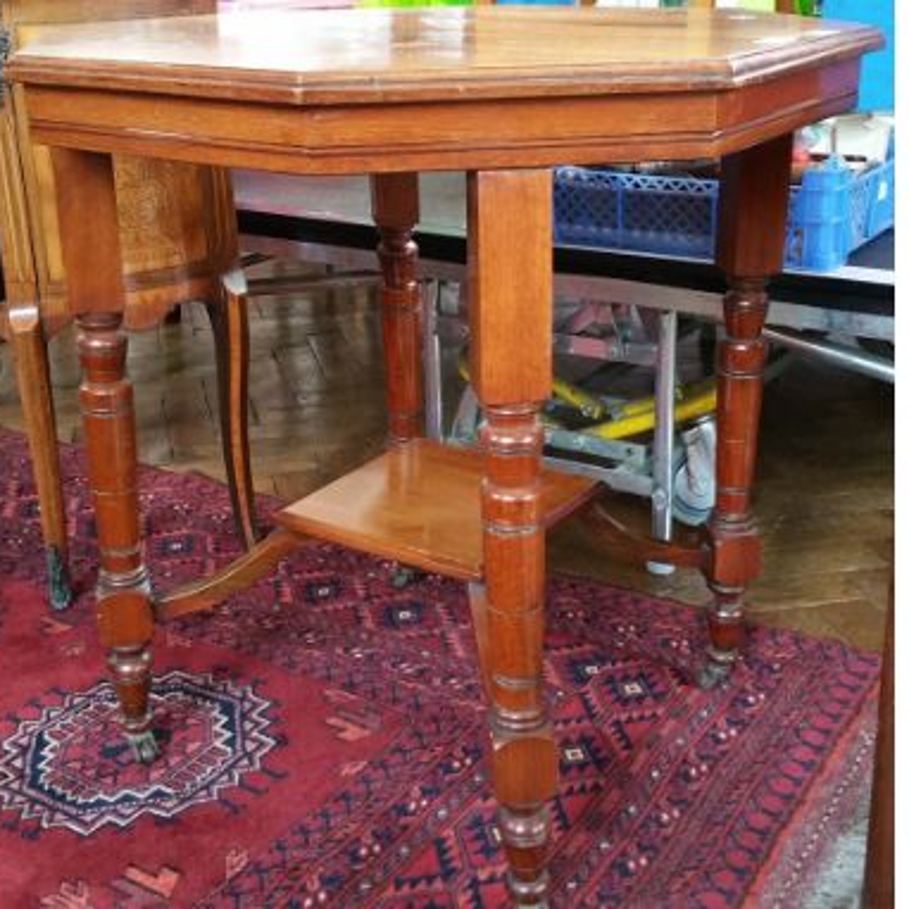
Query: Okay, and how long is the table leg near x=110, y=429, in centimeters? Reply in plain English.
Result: That's around 69 centimetres.
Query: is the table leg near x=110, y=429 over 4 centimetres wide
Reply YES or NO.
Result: YES
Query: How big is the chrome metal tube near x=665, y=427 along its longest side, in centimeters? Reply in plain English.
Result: I make the chrome metal tube near x=665, y=427 about 32 centimetres.
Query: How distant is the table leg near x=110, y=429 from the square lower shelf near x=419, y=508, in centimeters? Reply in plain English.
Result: It comes to 39 centimetres.
